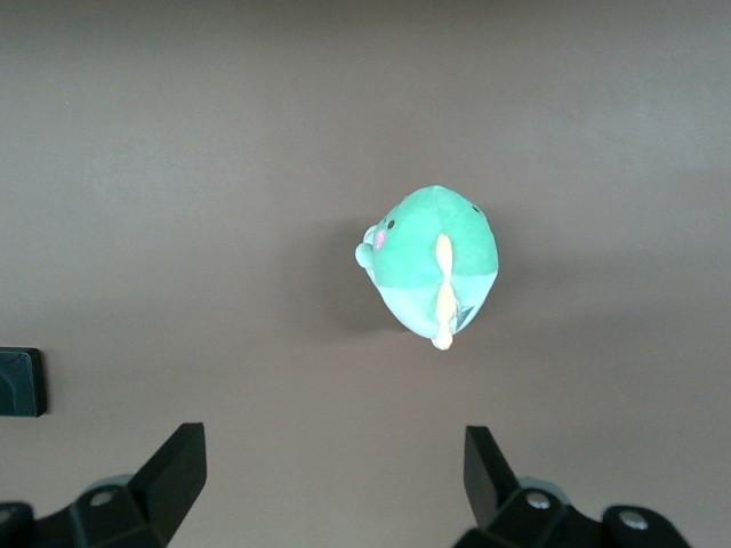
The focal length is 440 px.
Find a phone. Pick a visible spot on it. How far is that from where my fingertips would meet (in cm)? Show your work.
Where the fingertips would meet: pixel (339, 436), depth ~ 16.4 cm
Phone: pixel (22, 381), depth ~ 52.8 cm
Ahead = object depth - fingertip depth = 52.8 - 16.4 = 36.4 cm
Right of the fingertips ~ -40.7 cm
Down from the fingertips ~ 6.8 cm
Distance = sqrt(ahead**2 + right**2 + down**2) = sqrt(36.4**2 + (-40.7)**2 + 6.8**2) = 55.0 cm
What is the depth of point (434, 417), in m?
0.544
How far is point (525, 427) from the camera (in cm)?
54.5
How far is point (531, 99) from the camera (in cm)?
48.5
